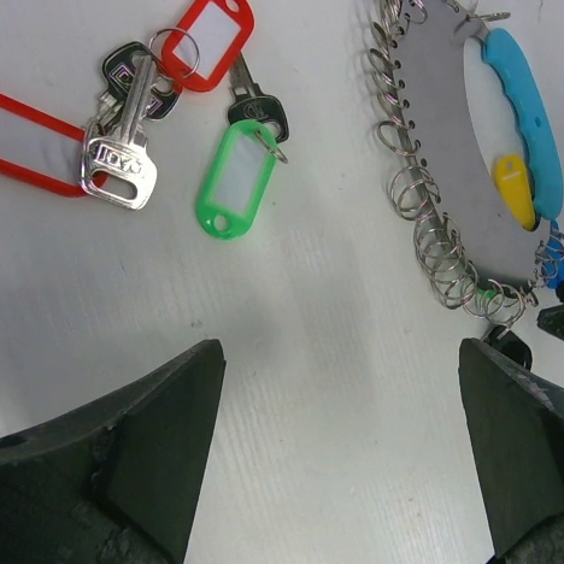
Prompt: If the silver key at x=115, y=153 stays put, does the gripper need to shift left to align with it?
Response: yes

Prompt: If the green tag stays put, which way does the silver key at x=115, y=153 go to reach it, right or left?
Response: right

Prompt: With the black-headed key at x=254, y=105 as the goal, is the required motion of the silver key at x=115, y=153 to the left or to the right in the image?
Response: right

